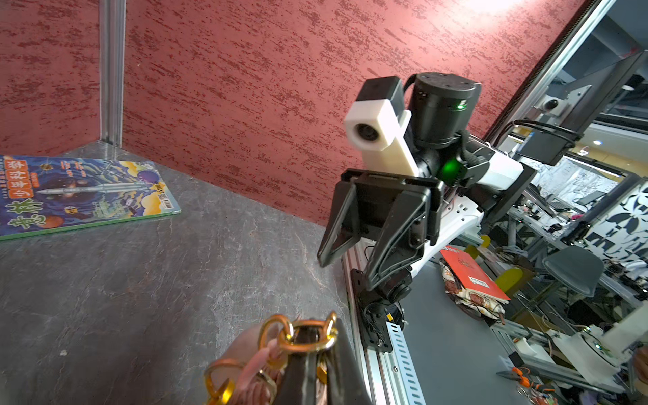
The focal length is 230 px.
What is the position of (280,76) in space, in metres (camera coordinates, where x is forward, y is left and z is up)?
(0.604, 0.109, 0.309)

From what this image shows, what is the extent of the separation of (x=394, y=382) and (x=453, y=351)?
23.3cm

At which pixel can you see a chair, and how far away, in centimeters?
(575, 270), 202.5 centimeters

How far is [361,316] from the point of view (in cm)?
51.2

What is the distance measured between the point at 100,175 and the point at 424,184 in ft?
2.10

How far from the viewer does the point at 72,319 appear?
30.4 centimetres

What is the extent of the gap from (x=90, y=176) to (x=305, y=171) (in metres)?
0.50

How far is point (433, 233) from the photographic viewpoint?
0.728 ft

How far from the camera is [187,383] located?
304 millimetres

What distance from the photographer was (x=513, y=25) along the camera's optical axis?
0.57m

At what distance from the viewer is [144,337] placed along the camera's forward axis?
1.058 ft

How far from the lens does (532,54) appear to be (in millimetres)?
596

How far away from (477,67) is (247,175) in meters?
0.71

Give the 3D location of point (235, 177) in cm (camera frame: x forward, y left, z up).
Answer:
(73.2, 27.7, 7.1)

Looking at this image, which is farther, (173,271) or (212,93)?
(212,93)

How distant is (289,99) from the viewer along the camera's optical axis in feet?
2.07

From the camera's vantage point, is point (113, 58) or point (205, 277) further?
point (113, 58)

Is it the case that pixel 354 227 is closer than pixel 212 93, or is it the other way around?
pixel 354 227
